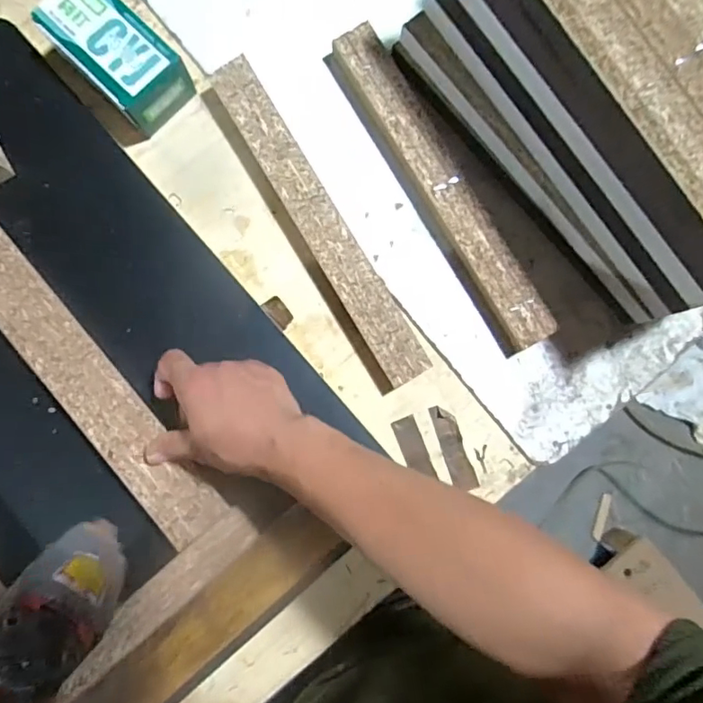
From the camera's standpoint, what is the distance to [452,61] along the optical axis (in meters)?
0.409

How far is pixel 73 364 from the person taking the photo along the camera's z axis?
403 mm

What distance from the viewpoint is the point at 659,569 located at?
1.143 m

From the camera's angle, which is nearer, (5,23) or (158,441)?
(158,441)

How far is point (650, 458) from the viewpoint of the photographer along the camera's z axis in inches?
50.81

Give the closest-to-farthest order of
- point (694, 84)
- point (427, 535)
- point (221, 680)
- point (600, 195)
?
point (427, 535) < point (694, 84) < point (600, 195) < point (221, 680)

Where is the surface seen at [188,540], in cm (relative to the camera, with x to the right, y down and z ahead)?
(-12.5, 14.5, 39.1)

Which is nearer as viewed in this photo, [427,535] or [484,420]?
[427,535]

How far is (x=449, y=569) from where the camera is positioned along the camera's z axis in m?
0.254

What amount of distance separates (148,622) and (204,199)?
13.67 inches

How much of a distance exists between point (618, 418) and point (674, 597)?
1.364 ft

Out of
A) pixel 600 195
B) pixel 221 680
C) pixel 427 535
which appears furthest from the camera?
pixel 221 680

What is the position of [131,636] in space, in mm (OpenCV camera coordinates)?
(-167, 216, 386)

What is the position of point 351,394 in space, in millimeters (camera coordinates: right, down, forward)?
(0, 37, 437)

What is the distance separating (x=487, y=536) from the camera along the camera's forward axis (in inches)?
9.88

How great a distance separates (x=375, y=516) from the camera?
0.281 m

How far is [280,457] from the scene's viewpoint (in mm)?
319

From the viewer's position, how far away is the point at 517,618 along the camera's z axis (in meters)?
0.236

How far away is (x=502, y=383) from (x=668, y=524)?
115.8 centimetres

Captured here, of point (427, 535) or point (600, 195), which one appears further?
point (600, 195)

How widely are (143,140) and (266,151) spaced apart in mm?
118

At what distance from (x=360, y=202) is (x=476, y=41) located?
14.9 centimetres

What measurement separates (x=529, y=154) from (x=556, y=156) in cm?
2.5
